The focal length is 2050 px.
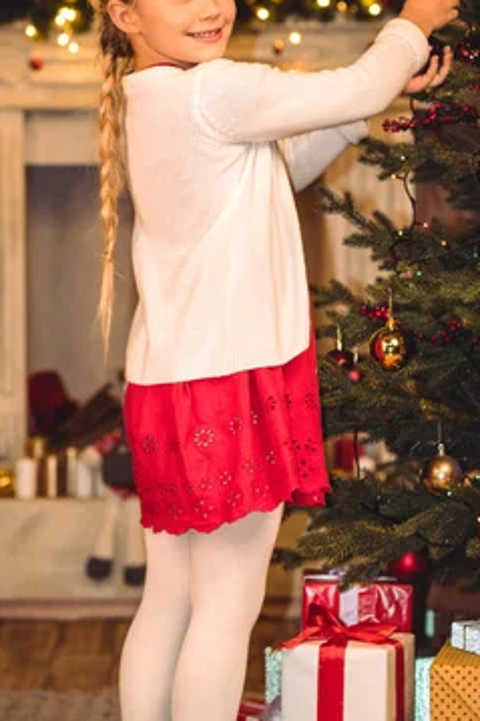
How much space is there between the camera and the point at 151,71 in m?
3.06

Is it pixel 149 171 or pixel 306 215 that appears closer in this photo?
pixel 149 171

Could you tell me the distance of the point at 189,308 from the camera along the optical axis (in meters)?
3.03

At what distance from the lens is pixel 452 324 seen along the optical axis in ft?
11.0

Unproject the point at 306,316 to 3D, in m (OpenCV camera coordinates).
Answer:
(0.10, -0.07, 3.09)

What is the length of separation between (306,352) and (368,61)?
44 cm

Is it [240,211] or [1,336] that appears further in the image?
[1,336]

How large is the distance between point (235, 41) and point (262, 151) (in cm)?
284

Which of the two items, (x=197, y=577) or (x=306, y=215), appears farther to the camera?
(x=306, y=215)

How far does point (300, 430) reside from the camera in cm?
310

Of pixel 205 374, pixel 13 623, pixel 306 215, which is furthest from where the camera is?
pixel 306 215

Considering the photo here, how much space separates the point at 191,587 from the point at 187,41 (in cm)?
83

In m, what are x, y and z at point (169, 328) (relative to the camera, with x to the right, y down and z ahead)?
(-0.10, -0.05, 3.06)

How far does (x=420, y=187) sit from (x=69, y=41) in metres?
1.31

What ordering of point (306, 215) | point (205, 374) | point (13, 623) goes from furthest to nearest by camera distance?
1. point (306, 215)
2. point (13, 623)
3. point (205, 374)

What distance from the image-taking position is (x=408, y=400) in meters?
3.38

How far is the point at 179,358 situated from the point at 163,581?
37cm

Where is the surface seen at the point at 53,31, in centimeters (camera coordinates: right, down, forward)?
(-53, -93, 578)

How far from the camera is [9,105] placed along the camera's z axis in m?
5.83

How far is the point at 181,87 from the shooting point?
3.01 m

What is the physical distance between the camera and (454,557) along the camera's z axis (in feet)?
11.6

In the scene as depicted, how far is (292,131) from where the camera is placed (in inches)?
118

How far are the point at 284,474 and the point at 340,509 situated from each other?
43 cm
